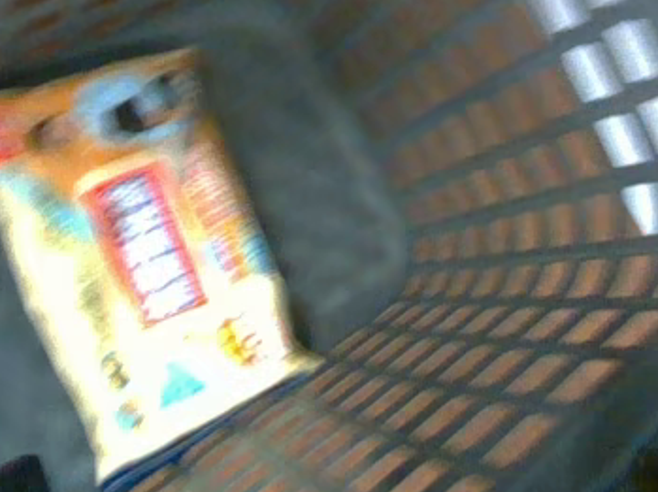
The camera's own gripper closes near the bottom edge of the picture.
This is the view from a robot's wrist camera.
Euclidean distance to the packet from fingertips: 275 millimeters
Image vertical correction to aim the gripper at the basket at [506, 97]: up
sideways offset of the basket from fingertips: 84 millimeters to the right
